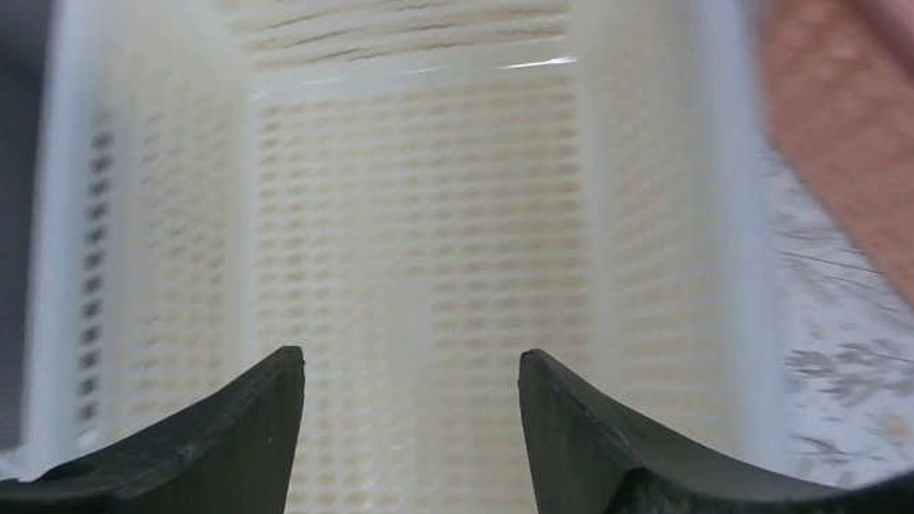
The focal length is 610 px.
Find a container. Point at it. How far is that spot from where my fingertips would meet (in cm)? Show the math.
Where the fingertips would meet: pixel (409, 363), depth ≈ 14.9 cm
Container: pixel (401, 151), depth ≈ 32.6 cm
Forward = object depth − fingertip depth = 32.6 − 14.9 = 17.7 cm
Right of the fingertips ≈ -0.6 cm
Down from the fingertips ≈ -9.2 cm
Distance = √(forward² + right² + down²) = √(17.7² + (-0.6)² + (-9.2)²) = 20.0 cm
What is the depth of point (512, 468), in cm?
29.0
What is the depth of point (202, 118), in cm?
31.2
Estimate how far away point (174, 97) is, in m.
0.294
